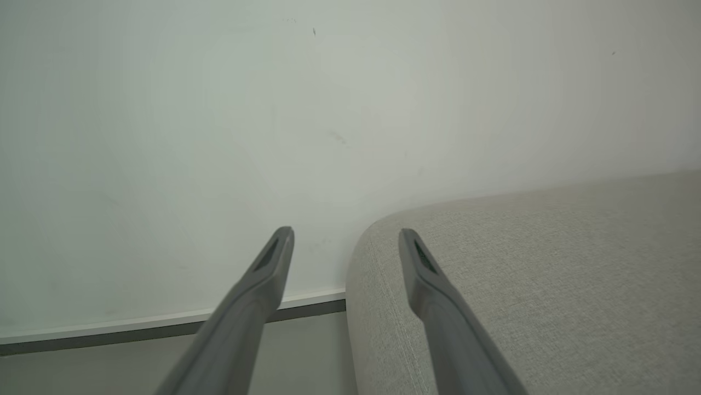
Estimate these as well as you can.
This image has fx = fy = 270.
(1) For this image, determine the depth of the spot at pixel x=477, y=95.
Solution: About 18.7 inches.
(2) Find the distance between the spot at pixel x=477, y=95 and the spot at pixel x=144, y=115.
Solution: About 22.6 inches.
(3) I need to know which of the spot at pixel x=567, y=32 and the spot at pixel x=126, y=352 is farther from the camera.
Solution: The spot at pixel x=126, y=352.
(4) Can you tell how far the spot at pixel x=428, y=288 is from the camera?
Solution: About 3.0 inches.
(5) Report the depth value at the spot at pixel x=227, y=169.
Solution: About 18.9 inches.
